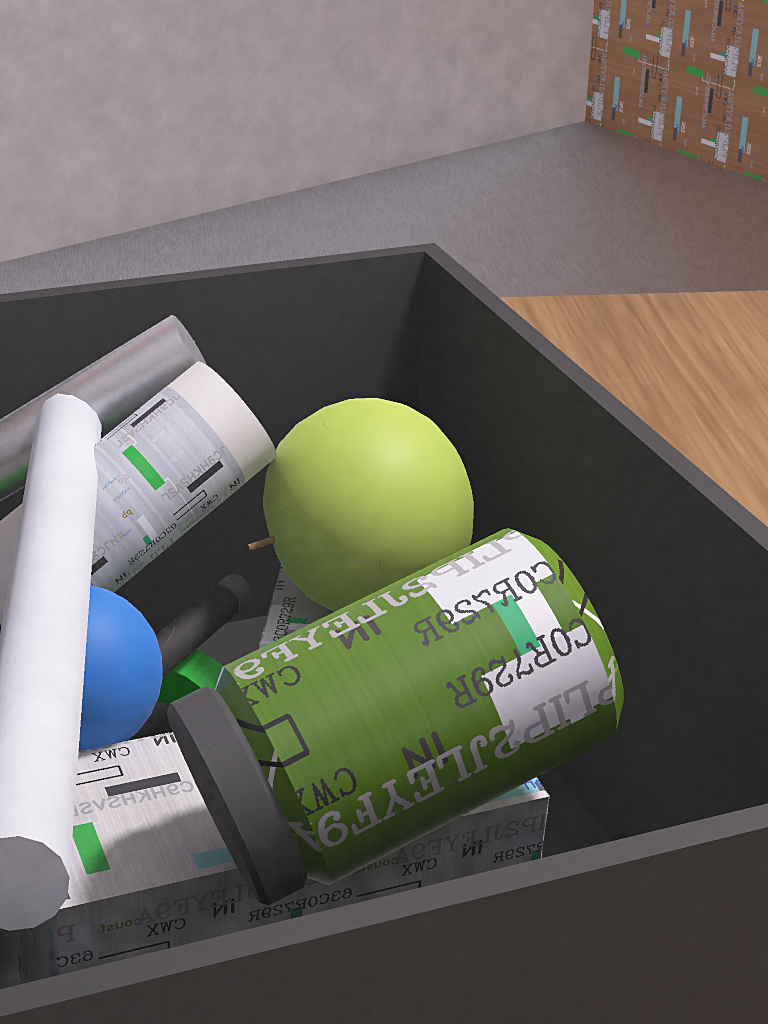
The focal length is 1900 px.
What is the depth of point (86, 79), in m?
3.207
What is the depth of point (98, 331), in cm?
76.9
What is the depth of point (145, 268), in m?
3.226
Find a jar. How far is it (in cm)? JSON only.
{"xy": [399, 713], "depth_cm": 51.9}
